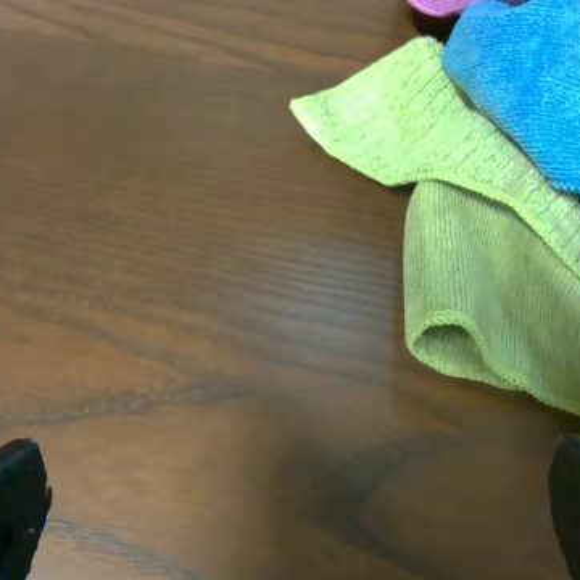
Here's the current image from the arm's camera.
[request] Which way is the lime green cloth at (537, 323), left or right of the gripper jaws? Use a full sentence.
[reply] In this image, the lime green cloth at (537, 323) sits on the gripper's right.
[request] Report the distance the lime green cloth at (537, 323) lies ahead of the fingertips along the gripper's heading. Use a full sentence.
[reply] The along-axis distance from the fingertips to the lime green cloth at (537, 323) works out to 10.0 cm.
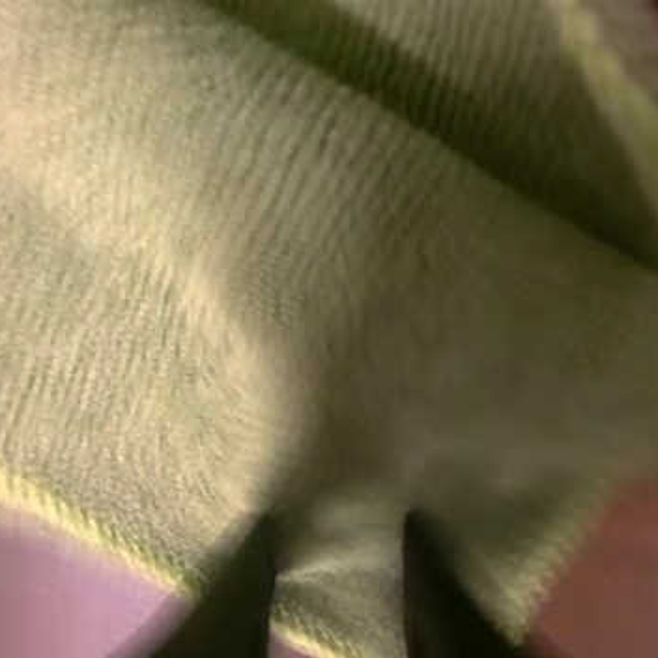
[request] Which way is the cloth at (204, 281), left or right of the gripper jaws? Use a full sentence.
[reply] In this image, the cloth at (204, 281) sits on the gripper's left.
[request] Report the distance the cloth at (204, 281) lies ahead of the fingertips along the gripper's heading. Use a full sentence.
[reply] The along-axis distance from the fingertips to the cloth at (204, 281) works out to 1.8 cm.
